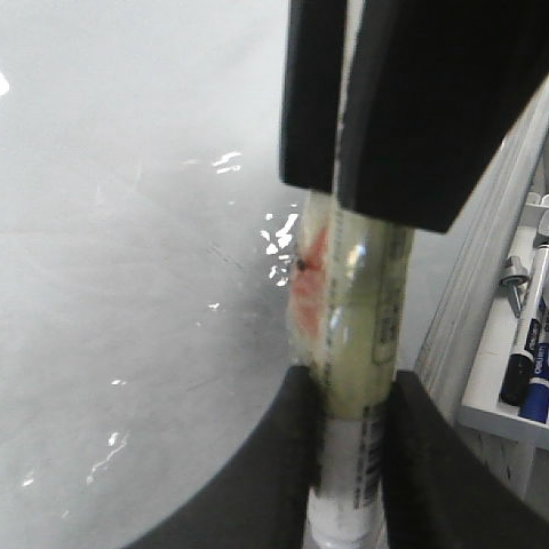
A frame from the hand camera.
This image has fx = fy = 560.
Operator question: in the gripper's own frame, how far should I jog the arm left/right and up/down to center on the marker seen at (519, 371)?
To line the gripper up with the marker seen at (519, 371) in its own frame, it should move 4.5 in right and 5.3 in down.
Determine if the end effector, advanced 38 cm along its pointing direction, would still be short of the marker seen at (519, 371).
no
